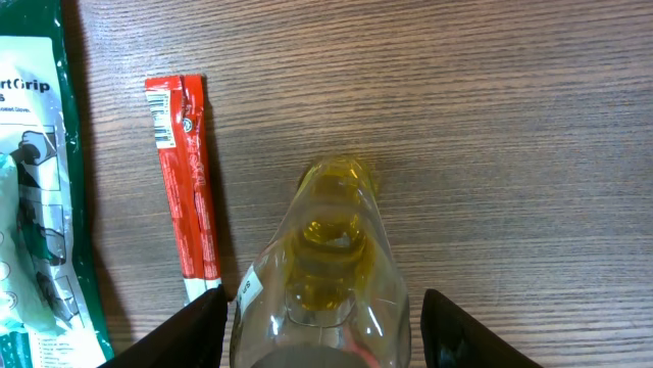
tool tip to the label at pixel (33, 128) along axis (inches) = 4.4
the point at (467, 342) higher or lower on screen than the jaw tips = lower
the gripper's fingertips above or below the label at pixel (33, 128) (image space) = below
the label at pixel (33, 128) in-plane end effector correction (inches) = left: 6.6, then up: 0.9
